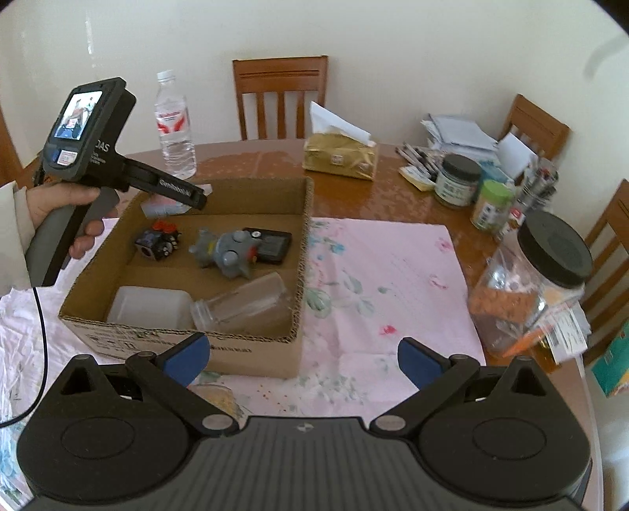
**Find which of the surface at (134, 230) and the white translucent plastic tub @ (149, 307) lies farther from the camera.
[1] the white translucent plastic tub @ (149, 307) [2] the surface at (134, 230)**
[2] the surface at (134, 230)

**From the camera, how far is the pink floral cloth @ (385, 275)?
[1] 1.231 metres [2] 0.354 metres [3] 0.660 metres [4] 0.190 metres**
[2] 0.354 metres

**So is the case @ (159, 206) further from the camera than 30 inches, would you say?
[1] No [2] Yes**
[1] No

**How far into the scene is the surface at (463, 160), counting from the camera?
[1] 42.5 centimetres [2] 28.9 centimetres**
[1] 42.5 centimetres

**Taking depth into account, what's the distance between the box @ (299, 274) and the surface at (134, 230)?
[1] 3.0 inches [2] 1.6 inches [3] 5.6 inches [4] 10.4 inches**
[4] 10.4 inches

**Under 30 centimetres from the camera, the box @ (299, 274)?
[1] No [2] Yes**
[2] Yes

